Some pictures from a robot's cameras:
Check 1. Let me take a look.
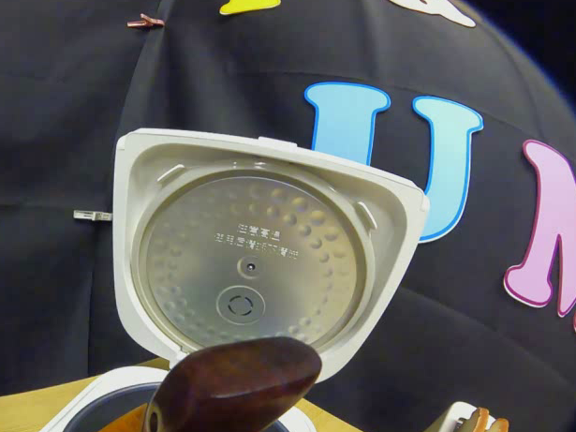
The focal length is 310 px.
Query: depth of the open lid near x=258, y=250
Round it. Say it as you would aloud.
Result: Twenty-four centimetres
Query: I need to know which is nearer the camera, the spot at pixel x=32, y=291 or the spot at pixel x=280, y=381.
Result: The spot at pixel x=280, y=381
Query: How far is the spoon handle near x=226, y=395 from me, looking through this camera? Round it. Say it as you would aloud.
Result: Five centimetres
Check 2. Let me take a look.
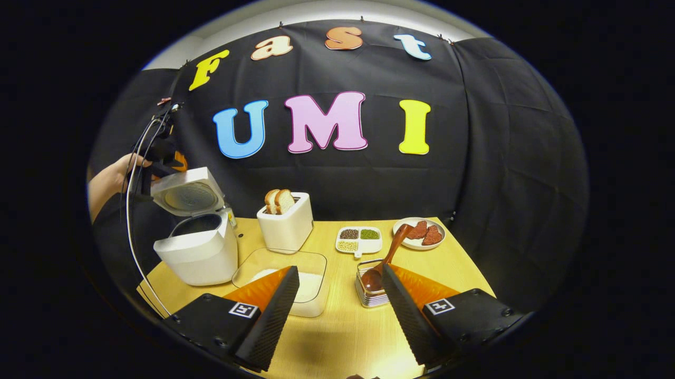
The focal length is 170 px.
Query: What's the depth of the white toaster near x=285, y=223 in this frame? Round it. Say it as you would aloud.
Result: Forty-eight centimetres
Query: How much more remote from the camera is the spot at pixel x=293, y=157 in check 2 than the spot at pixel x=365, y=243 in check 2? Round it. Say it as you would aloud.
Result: Nineteen centimetres
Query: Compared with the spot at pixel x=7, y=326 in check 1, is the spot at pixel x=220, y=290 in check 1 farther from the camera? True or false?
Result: False
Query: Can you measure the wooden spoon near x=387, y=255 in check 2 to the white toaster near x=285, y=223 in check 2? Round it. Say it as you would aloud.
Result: Thirty-one centimetres
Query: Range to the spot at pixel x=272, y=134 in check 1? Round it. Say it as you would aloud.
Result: Fifty-seven centimetres
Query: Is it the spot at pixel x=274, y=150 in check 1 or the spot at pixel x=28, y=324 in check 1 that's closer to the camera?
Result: The spot at pixel x=274, y=150 in check 1
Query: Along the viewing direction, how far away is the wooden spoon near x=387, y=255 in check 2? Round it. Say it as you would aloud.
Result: Thirty-three centimetres
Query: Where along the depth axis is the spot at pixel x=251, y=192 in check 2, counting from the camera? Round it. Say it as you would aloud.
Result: Seventy-seven centimetres
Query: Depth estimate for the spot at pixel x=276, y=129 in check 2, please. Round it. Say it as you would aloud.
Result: Sixty-eight centimetres
